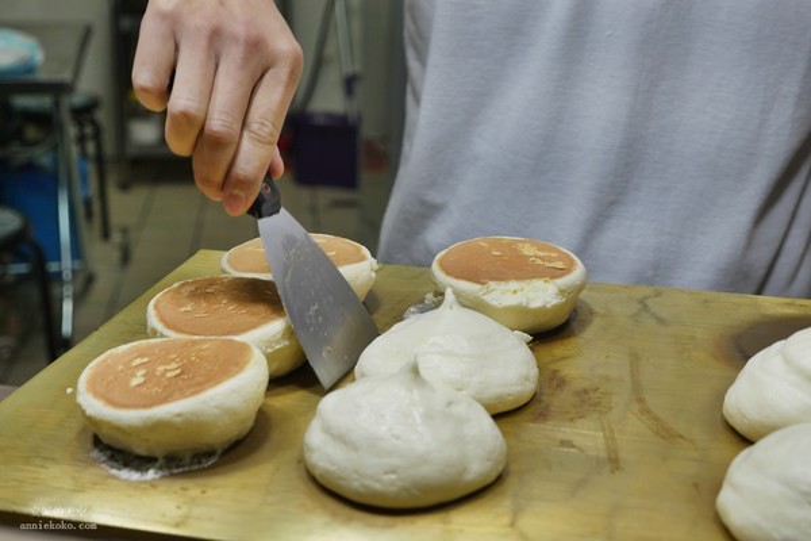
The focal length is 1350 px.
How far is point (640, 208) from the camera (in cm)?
166.8
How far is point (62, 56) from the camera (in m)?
3.300
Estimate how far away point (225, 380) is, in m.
1.266
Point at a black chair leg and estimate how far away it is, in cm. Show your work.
Location: (100, 176)
Endpoints: (93, 118), (106, 240)
Span in pixels = √((106 - 93)² + (240 - 118)²) = 123 px
Physical span ≈ 36.0 cm
Distance = focal length · physical span / span in pixels = 1350 · 36.0 / 123 = 395.1 cm
